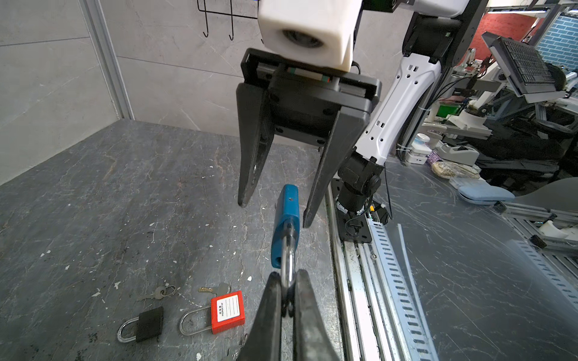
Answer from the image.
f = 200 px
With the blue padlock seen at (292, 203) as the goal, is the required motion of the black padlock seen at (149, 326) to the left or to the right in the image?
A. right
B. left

A. right

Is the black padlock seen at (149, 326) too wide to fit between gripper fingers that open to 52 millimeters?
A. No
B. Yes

A. No

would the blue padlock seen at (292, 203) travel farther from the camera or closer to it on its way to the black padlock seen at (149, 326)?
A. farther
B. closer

A. farther

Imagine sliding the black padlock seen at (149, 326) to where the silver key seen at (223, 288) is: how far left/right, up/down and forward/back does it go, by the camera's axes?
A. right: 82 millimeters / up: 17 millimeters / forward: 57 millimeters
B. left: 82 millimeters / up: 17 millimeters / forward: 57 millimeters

A. right: 82 millimeters / up: 17 millimeters / forward: 57 millimeters

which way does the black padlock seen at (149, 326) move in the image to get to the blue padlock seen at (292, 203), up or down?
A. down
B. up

B. up

